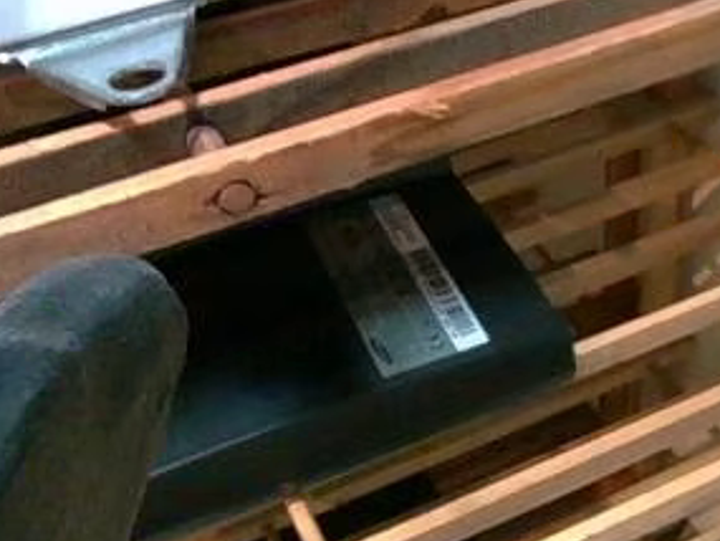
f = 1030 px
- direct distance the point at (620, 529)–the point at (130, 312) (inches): 12.5
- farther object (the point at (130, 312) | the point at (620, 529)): point at (620, 529)
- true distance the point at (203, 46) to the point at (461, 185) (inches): 8.6
